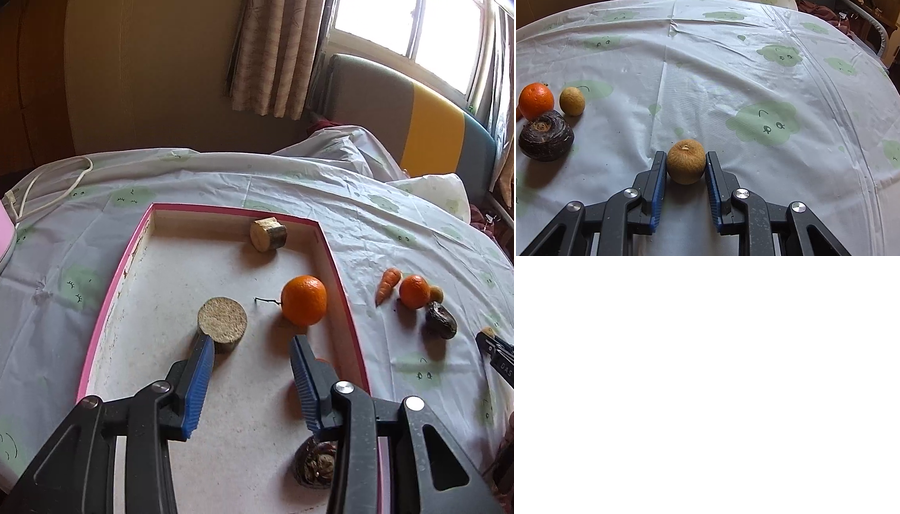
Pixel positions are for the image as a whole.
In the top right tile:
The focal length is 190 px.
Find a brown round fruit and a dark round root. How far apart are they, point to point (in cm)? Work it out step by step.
Brown round fruit: at (686, 166), depth ≈ 10.6 cm
Dark round root: at (546, 136), depth ≈ 11.0 cm
Offset across the image ≈ 10.2 cm
Depth offset = 11.0 - 10.6 = 0.4 cm
Total distance = √(offset across the image² + depth offset²) = √(10.2² + 0.4²) = 10.2 cm
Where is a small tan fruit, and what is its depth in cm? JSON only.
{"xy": [573, 101], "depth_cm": 14.3}
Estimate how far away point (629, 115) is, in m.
0.153
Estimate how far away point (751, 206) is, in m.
0.069
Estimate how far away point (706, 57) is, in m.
0.202
